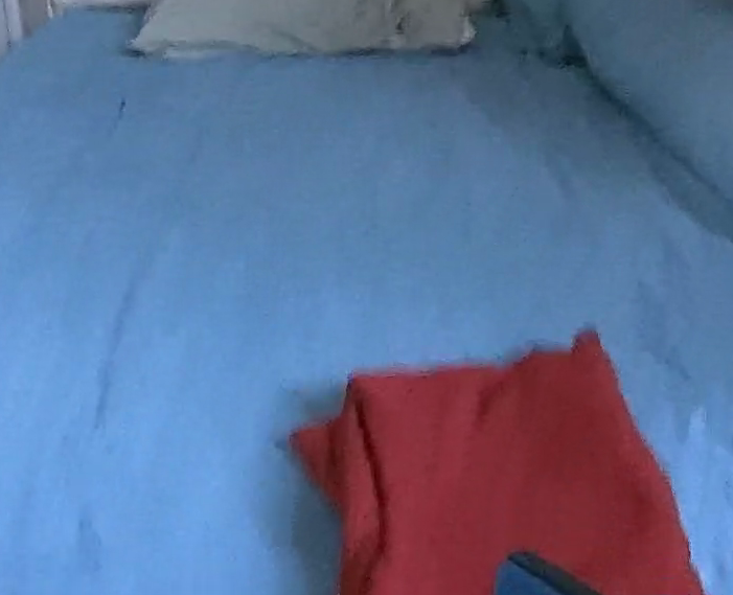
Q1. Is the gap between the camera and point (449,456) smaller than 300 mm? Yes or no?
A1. No

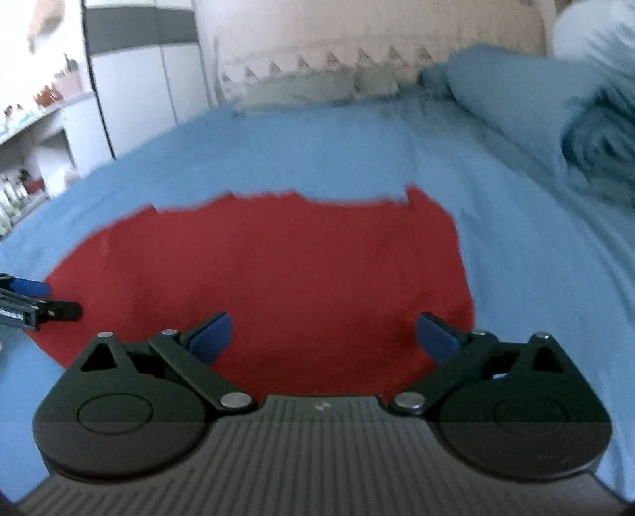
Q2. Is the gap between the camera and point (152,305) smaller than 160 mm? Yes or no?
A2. No

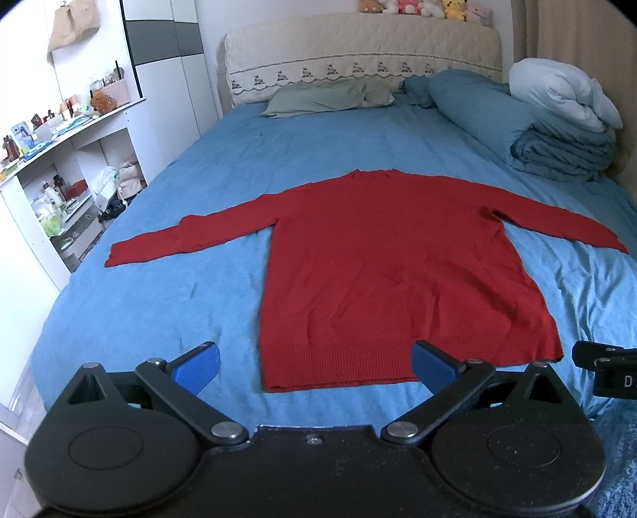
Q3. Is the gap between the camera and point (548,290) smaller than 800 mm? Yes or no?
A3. Yes

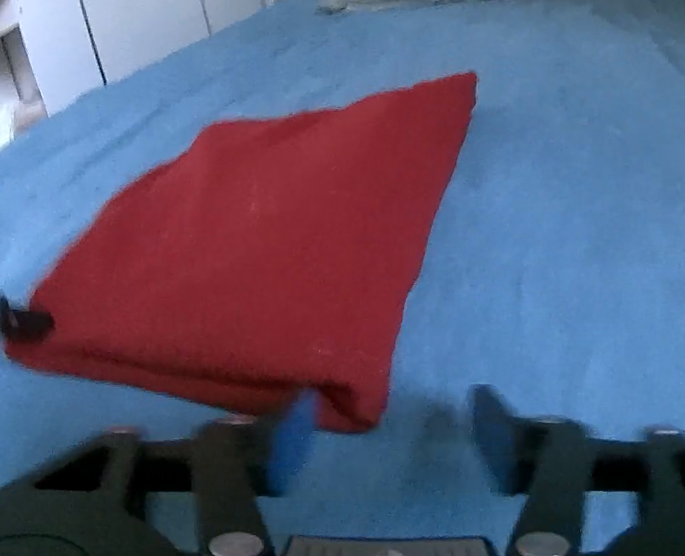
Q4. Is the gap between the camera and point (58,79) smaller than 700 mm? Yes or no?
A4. No

